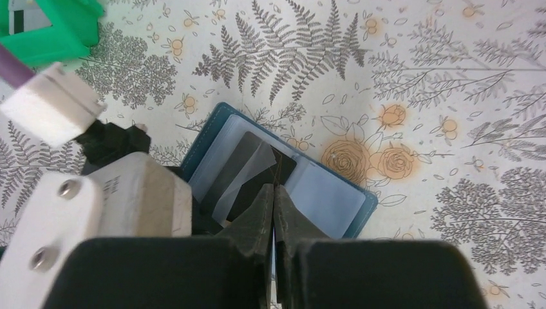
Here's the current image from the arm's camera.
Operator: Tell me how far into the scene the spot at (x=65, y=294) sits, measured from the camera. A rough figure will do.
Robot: 3 cm.
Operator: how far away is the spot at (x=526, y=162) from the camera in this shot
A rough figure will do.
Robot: 21 cm.
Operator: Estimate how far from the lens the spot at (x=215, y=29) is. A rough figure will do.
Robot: 26 cm.
